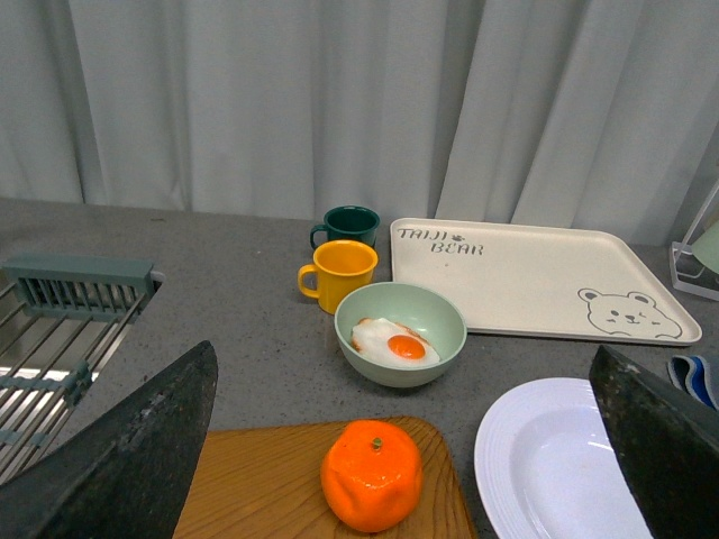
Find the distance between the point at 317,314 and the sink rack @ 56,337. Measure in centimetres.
Approx. 35.4 cm.

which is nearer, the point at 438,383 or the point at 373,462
The point at 373,462.

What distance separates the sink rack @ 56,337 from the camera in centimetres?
Approx. 59.0 cm.

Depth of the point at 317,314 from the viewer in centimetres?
Approx. 55.1 cm.

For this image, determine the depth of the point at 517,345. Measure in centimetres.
Approx. 52.5 cm.

